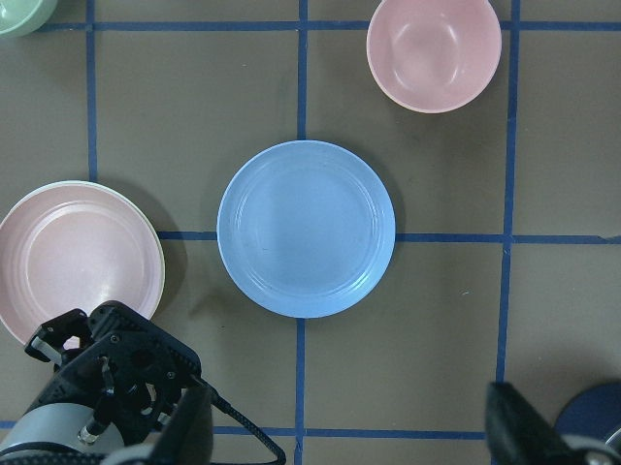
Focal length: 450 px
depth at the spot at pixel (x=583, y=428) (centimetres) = 50.8
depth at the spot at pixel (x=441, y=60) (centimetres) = 50.1
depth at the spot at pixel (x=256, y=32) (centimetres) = 51.4
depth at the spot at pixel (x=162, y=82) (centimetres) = 52.2
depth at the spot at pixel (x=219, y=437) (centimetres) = 55.6
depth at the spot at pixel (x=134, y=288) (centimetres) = 53.4
